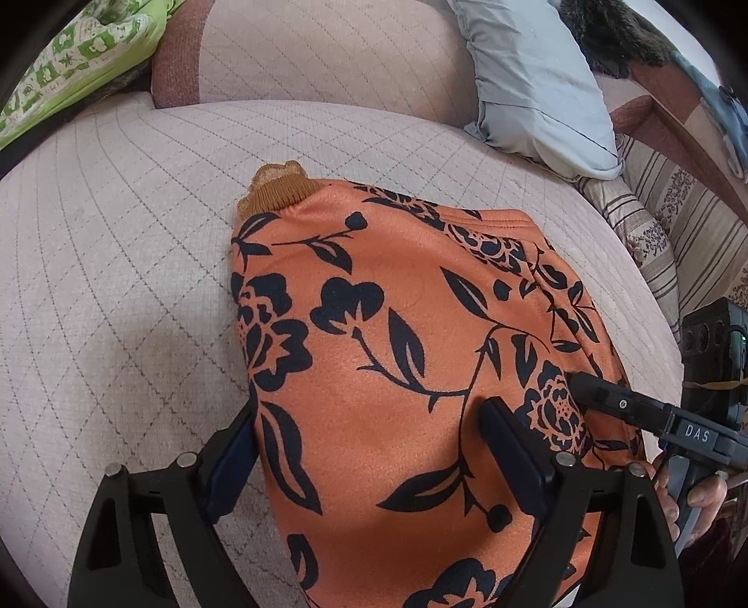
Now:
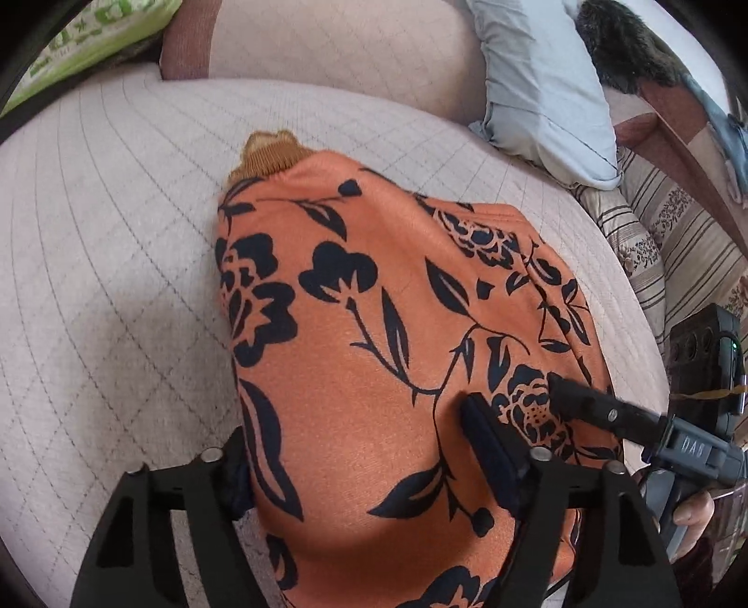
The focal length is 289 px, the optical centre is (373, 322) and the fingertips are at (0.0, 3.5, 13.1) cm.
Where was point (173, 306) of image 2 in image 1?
[172, 332]
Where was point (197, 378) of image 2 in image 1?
[197, 401]
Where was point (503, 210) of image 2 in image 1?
[509, 215]
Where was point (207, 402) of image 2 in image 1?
[207, 425]
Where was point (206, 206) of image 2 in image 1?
[200, 232]
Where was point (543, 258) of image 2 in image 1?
[548, 263]
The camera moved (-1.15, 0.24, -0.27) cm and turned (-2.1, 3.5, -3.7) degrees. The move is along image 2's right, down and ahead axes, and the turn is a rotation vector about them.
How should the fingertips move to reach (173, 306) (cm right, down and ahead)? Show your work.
Same point in image 1: (172, 332)
Lens distortion: too large to triangulate
Depth ~ 12.5 cm
Right of the camera ~ -10.5 cm
Down from the camera ~ -0.8 cm
Offset = (right, down, depth) - fingertips = (-10.5, -0.8, 12.5) - (0.0, 3.5, 13.1) = (-10.5, -4.3, -0.6) cm
Between the fingers? no
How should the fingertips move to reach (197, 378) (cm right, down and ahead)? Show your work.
Same point in image 1: (197, 401)
Lens distortion: too large to triangulate
Depth ~ 11.8 cm
Right of the camera ~ -8.4 cm
Down from the camera ~ 2.7 cm
Offset = (right, down, depth) - fingertips = (-8.4, 2.7, 11.8) - (0.0, 3.5, 13.1) = (-8.4, -0.8, -1.3) cm
Between the fingers? no
